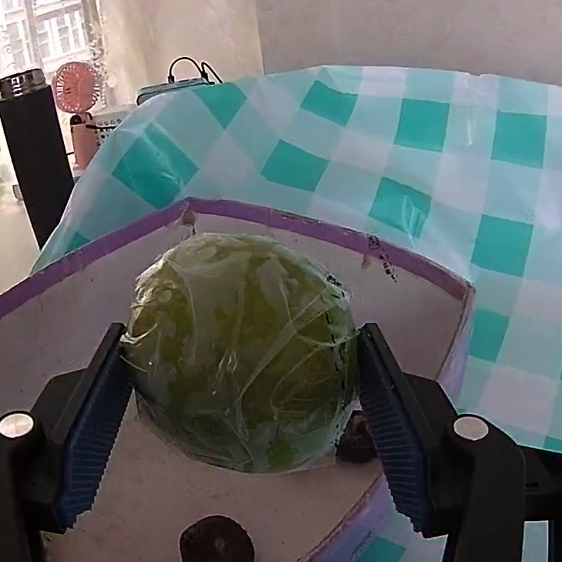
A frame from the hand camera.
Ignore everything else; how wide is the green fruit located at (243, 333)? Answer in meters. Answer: 0.053 meters.
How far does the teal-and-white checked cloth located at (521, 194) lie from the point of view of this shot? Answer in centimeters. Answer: 42.1 centimeters.
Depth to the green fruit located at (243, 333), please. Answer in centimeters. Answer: 9.6 centimeters.
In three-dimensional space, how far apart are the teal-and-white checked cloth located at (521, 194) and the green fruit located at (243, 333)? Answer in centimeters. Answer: 43.1 centimeters.
